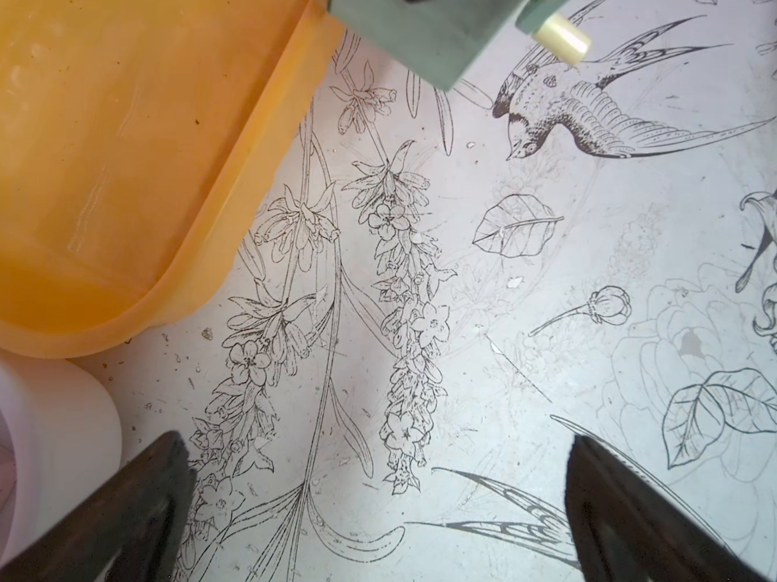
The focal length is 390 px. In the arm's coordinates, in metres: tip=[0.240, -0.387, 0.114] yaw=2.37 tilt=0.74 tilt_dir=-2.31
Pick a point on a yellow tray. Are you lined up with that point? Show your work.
Yellow tray: pixel (80, 89)
Where the gripper would land if it went straight down: (384, 402)
Error right in the image ≈ -0.176 m
Error up in the image ≈ 0.162 m
Image right, in the arm's axes = (cos(yaw), sin(yaw)) = (cos(2.37), sin(2.37)) = (-0.717, 0.697)
Image up, in the arm's axes = (-sin(yaw), cos(yaw)) = (-0.697, -0.717)
Move = error right × image right + error up × image up = -0.176 × (-0.717, 0.697) + 0.162 × (-0.697, -0.717) = (0.013, -0.239) m
Goal = tip + move = (0.240, -0.387) + (0.013, -0.239) = (0.253, -0.626) m
Length of the move = √(0.013² + (-0.239)²) = 0.239 m
Lined up (within 0.02 m)? 0.239 ≥ 0.02, so no
